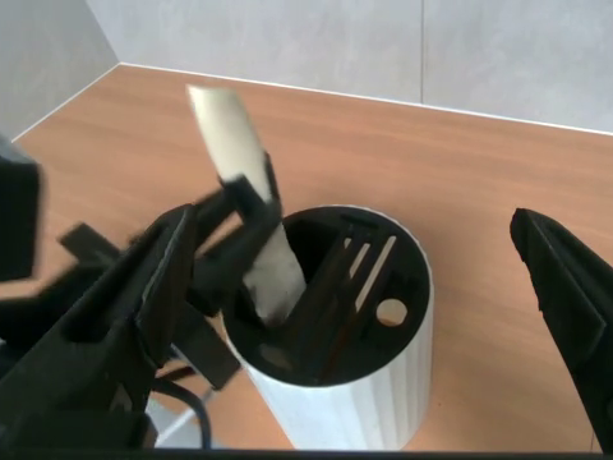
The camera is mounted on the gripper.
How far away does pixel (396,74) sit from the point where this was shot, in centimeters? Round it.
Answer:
~72 cm
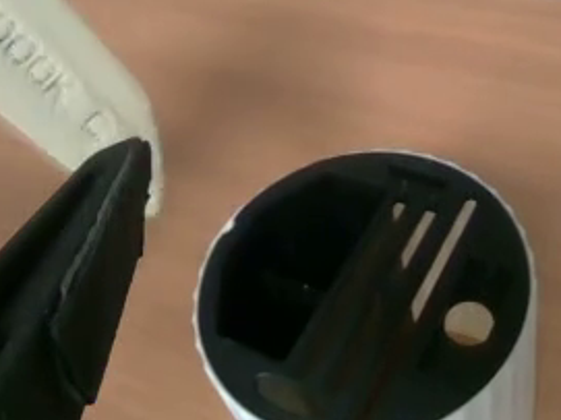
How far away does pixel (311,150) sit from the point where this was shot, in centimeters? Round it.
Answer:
~63 cm
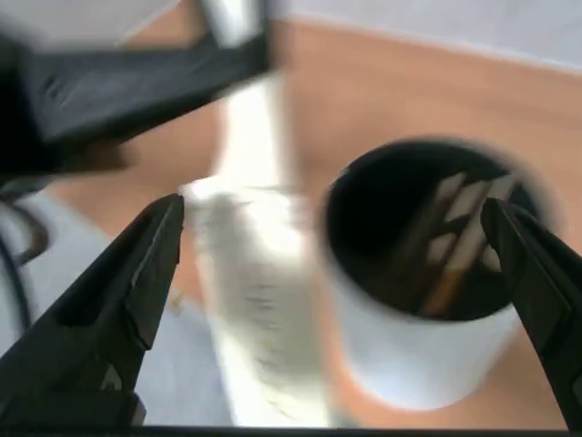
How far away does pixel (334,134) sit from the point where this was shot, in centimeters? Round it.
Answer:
~64 cm
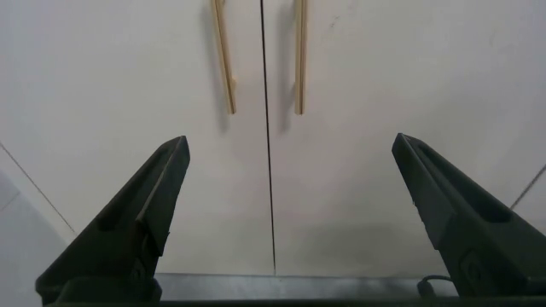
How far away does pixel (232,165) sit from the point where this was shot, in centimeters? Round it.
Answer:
~42 cm
